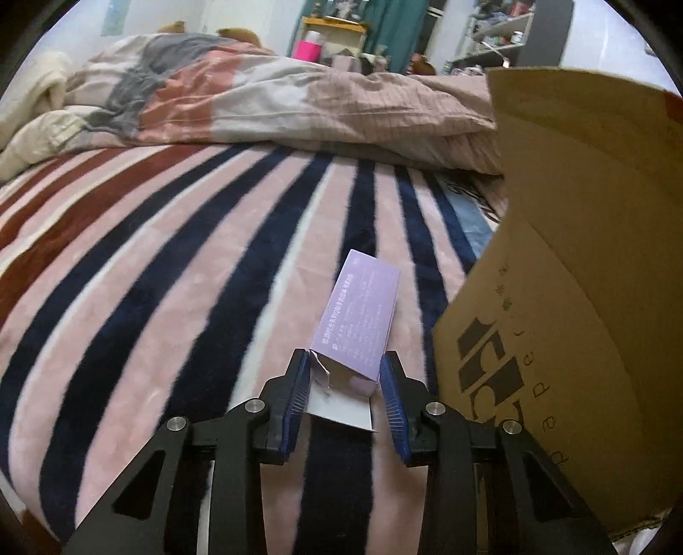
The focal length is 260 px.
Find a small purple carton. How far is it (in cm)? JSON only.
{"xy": [349, 340], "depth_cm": 13.0}
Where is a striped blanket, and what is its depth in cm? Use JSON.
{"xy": [164, 280], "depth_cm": 15.0}
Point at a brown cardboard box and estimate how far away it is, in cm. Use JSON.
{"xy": [560, 334], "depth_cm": 6.4}
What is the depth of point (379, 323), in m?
0.143
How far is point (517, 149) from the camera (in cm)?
7.6
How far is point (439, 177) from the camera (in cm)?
48.6
